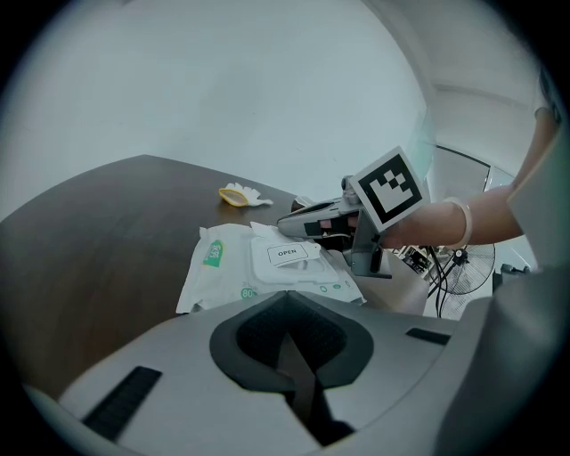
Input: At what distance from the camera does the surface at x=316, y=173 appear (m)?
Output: Roughly 0.862 m.
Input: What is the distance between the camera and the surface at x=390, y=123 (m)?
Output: Roughly 0.869 m.
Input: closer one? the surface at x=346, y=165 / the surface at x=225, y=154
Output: The surface at x=225, y=154.
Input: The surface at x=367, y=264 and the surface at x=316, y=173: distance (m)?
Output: Roughly 0.817 m.
